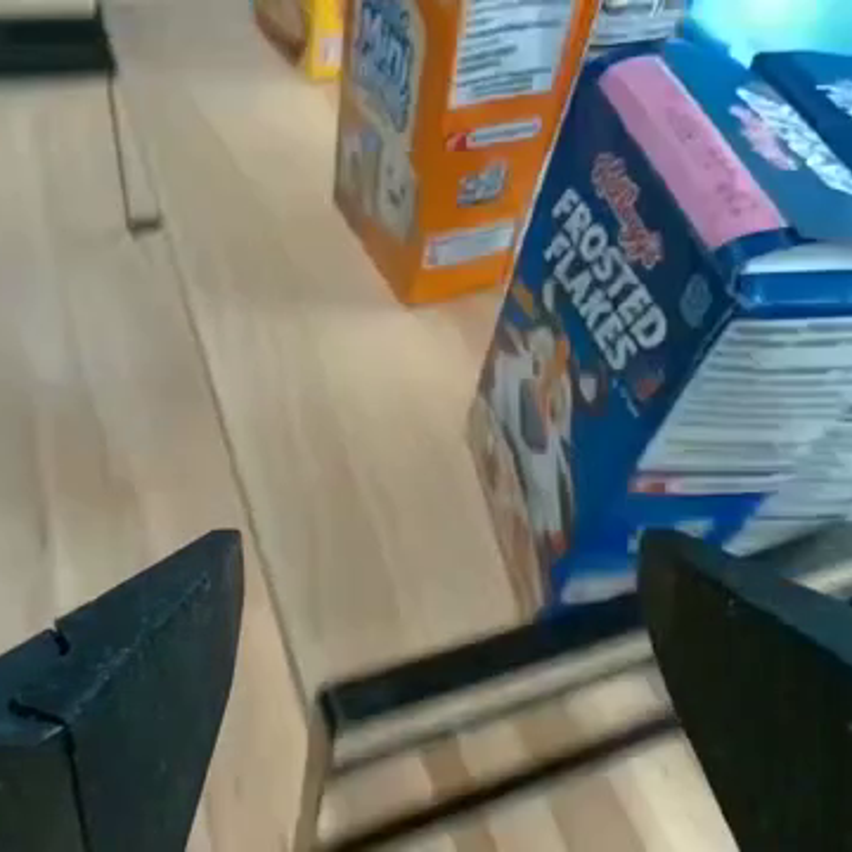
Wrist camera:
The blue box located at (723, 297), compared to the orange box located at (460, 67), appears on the right side in the image.
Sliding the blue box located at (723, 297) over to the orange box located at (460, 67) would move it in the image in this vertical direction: up.
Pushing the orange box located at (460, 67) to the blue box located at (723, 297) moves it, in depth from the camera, closer
